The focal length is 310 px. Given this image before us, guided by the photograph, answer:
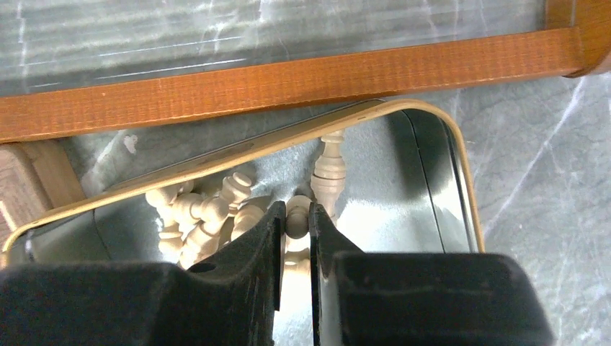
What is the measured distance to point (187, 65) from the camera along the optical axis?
0.159 meters

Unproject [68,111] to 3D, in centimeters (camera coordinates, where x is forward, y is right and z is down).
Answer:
(14.0, -11.0, -2.7)

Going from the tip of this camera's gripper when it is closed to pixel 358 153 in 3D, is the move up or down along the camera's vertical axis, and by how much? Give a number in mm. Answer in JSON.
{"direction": "up", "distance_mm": 28}

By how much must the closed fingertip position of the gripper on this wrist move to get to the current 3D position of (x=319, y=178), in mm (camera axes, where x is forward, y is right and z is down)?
(10, 10, -15)

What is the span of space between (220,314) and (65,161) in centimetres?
16.6

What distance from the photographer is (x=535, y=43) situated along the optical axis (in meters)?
0.140

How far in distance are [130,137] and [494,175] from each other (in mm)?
202

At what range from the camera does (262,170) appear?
0.169 meters

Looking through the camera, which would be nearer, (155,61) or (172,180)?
(172,180)

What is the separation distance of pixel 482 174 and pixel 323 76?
108mm

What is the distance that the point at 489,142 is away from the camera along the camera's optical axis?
172 mm

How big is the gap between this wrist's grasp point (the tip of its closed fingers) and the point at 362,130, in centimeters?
5.4

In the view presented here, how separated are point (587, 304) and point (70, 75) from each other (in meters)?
0.327

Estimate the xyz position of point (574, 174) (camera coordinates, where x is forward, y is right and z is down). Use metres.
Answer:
(0.177, 0.151, 0.002)

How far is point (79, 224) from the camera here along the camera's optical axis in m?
0.161

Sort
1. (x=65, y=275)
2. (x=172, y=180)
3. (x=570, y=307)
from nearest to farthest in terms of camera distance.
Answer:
1. (x=65, y=275)
2. (x=172, y=180)
3. (x=570, y=307)

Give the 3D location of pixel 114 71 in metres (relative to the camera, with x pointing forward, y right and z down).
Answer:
(0.159, -0.101, -0.051)

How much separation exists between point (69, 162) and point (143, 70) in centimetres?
6.6

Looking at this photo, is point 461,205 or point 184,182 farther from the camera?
point 184,182

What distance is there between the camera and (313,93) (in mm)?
140

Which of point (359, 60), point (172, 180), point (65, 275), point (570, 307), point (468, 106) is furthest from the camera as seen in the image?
point (570, 307)

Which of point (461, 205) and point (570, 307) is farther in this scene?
point (570, 307)

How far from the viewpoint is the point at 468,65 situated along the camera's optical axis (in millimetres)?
140

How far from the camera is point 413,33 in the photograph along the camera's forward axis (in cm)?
15.8

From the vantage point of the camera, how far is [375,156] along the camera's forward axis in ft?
0.551

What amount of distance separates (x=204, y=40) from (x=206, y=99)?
3.9 cm

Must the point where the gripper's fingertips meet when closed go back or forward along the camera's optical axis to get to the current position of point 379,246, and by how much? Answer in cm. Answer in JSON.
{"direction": "forward", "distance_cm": 3.0}
